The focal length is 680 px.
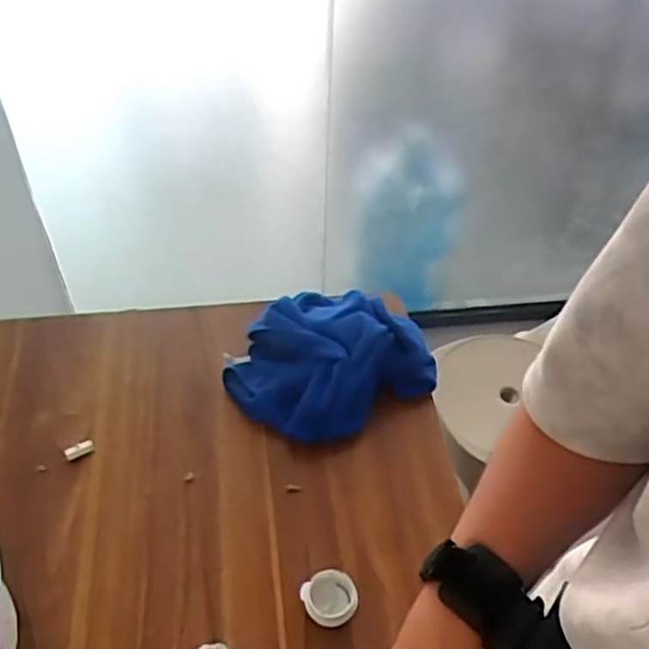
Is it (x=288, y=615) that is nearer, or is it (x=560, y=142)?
(x=288, y=615)

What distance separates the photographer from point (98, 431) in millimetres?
698

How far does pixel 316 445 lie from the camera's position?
2.230 ft

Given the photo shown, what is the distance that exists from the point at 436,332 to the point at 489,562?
5.358ft

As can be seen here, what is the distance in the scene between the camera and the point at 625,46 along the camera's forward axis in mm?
1435

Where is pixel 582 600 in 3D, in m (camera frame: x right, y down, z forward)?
(0.117, 0.125, 0.307)

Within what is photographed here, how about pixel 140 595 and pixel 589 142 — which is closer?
pixel 140 595

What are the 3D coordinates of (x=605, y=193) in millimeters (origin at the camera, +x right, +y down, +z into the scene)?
(709, -330, 1711)

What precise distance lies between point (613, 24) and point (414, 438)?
111.7 cm

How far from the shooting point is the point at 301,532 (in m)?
0.605

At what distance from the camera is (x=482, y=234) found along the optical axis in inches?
67.30

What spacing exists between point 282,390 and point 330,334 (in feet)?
0.259

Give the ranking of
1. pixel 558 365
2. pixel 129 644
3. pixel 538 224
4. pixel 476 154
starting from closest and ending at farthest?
1. pixel 558 365
2. pixel 129 644
3. pixel 476 154
4. pixel 538 224

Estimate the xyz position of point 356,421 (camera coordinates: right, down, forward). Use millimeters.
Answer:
(32, 97, 677)

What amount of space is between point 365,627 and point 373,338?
274 millimetres

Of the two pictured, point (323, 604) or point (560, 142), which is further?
point (560, 142)

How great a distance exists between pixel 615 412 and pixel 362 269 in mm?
1377

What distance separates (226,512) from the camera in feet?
2.075

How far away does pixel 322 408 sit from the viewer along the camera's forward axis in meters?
0.655

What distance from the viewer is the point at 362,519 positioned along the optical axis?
616 mm

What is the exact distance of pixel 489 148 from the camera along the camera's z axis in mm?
1525

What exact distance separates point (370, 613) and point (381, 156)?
1205 mm

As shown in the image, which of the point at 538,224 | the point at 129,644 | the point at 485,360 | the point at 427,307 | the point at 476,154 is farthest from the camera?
the point at 427,307
